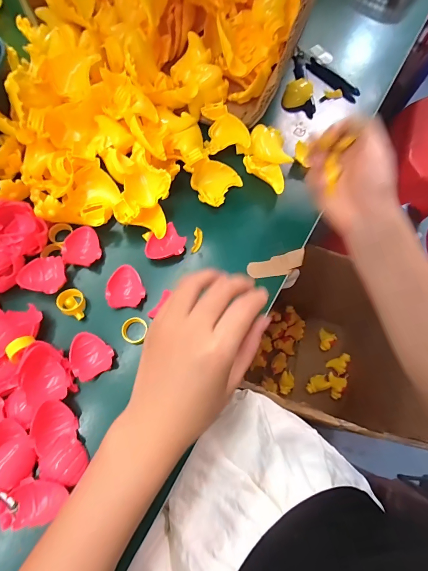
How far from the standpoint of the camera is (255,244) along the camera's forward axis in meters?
0.381

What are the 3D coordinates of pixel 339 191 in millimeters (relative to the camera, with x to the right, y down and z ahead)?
(124, -93, 300)

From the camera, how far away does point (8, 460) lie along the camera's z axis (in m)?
0.260

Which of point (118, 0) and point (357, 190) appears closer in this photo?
point (357, 190)

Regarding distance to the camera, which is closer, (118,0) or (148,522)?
(148,522)

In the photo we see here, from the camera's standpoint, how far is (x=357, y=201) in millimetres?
282

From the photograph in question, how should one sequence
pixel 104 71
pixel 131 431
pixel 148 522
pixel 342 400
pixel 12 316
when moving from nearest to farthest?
pixel 131 431 < pixel 148 522 < pixel 12 316 < pixel 104 71 < pixel 342 400

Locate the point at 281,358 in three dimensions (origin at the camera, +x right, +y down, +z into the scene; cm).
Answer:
(22.2, 24.2, 100.4)

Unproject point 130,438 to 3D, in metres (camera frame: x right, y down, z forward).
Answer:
(-0.054, 0.098, 0.194)

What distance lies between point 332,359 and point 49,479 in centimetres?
93.4

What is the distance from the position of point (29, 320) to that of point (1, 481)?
0.458 feet

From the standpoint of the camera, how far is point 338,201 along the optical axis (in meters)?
0.298

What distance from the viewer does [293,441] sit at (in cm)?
41.5

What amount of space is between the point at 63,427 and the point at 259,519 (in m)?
0.225

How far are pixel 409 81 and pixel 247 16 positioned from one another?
88.3cm

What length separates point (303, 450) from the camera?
402mm

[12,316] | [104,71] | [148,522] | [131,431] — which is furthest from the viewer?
[104,71]

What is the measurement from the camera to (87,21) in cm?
34.1

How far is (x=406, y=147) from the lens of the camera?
2.518 feet

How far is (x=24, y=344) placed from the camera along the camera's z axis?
279mm

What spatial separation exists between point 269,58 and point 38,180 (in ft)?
1.004

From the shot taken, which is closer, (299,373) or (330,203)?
(330,203)

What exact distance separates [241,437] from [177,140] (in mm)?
391
